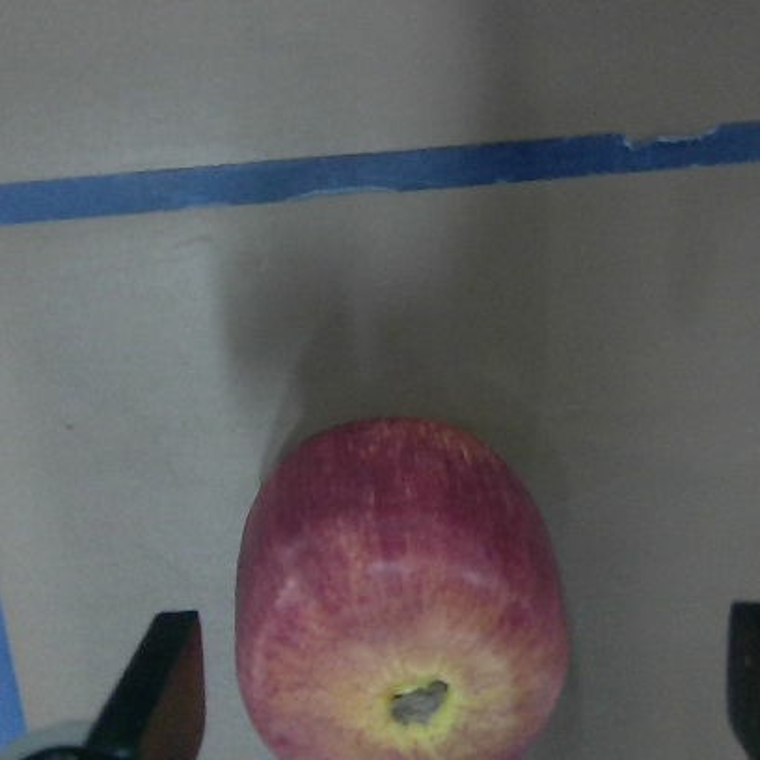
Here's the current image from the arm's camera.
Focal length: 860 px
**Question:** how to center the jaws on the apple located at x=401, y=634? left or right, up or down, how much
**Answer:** Left by 1.1 cm, then down by 0.4 cm.

